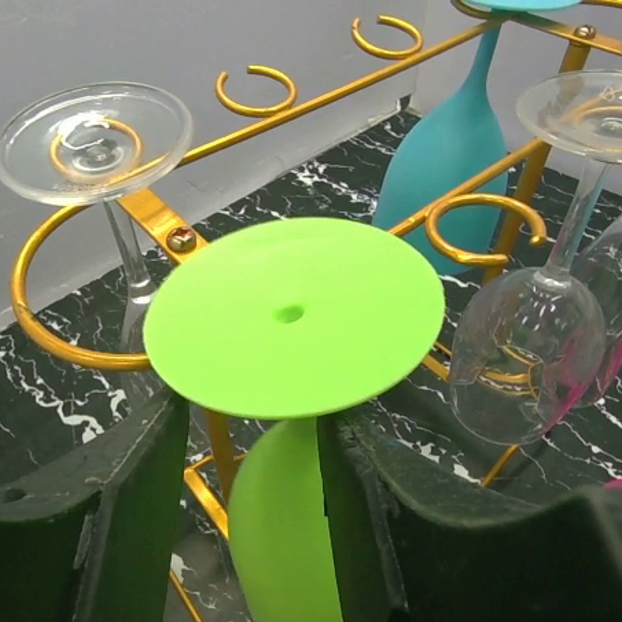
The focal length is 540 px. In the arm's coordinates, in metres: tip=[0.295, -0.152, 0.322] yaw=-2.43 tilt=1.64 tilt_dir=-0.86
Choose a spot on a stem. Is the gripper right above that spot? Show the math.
Stem: pixel (588, 191)
Where the gripper would land: (249, 401)
Error right in the image: about 0.131 m
Error up in the image: about 0.095 m
Image right, in the arm's axes = (cos(yaw), sin(yaw)) = (cos(-2.43), sin(-2.43)) = (-0.757, -0.653)
Image up, in the arm's axes = (-sin(yaw), cos(yaw)) = (0.653, -0.757)
Move = error right * image right + error up * image up = 0.131 * (-0.757, -0.653) + 0.095 * (0.653, -0.757) = (-0.037, -0.157) m
Goal = tip + move = (0.295, -0.152) + (-0.037, -0.157) = (0.258, -0.309) m
Length of the move = sqrt((-0.037)^2 + (-0.157)^2) = 0.161 m
Lined up (within 0.02 m)? 0.161 >= 0.02, so no
